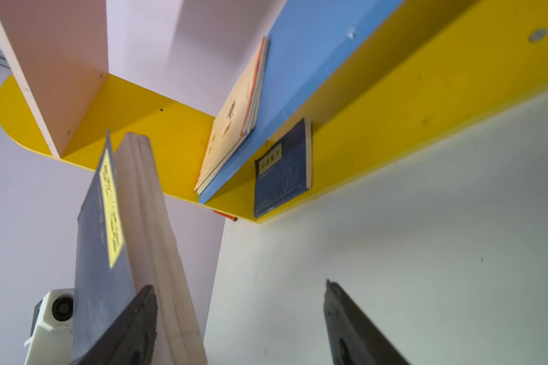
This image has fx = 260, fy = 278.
**Question:** To stretch a string straight from the camera to one object, which needs the shorter string, the navy book at (283, 171) or the cream book at (242, 123)?
Options: the navy book | the cream book
**Answer:** the cream book

**Question:** Relative to the navy book at (283, 171), does the gripper go toward or away from it when sliding slightly left in the camera's view?
Options: away from | toward
**Answer:** away from

**Question:** With only the camera's flash as light, would the navy book at (283, 171) receive more flash light than the cream book at (242, 123)?
Options: yes | no
**Answer:** no

